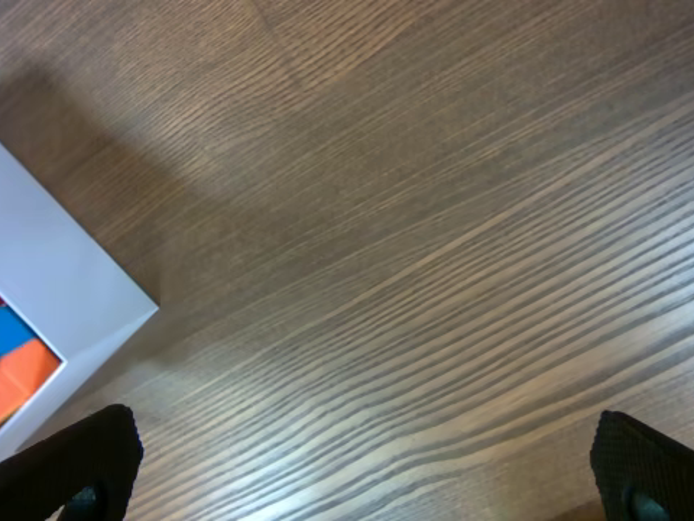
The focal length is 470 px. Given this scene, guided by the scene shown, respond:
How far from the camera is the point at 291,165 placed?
29.7 centimetres

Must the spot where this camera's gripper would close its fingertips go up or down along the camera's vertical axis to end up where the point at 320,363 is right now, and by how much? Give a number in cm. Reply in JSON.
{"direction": "down", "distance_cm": 3.6}

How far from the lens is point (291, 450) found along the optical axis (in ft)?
1.119

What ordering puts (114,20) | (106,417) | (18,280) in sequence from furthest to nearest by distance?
(114,20), (18,280), (106,417)

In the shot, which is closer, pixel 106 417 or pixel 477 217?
pixel 106 417

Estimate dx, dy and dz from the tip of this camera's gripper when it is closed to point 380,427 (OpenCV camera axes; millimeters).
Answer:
(21, 82, 232)

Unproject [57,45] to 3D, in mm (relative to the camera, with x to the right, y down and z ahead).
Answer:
(-184, -137, 302)

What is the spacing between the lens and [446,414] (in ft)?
1.044

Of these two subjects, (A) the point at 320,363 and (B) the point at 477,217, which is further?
(A) the point at 320,363

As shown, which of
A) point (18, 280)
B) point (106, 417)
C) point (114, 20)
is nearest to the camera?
point (106, 417)

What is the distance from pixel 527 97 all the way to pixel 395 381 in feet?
0.648

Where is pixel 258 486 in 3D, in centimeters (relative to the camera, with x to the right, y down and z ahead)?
(-6.6, 16.9, 35.2)

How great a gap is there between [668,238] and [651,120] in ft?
0.232

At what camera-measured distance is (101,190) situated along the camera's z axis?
0.319 metres

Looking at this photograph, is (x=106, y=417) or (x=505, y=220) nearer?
(x=106, y=417)

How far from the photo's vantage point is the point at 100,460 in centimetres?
8.4

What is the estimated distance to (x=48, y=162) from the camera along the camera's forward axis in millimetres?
320

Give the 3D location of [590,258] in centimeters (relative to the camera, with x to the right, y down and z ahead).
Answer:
(15.1, -0.1, 28.3)

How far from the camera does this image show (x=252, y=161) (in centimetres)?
30.0

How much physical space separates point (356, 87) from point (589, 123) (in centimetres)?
13.9

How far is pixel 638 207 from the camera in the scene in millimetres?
273

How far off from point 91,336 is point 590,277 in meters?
0.302

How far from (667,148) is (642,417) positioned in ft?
0.566

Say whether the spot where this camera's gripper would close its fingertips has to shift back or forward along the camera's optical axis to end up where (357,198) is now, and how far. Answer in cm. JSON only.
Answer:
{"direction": "forward", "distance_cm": 20.1}

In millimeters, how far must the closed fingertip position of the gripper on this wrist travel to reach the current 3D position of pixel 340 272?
215

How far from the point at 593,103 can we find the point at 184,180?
10.06 inches

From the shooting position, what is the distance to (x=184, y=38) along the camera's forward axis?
290 millimetres
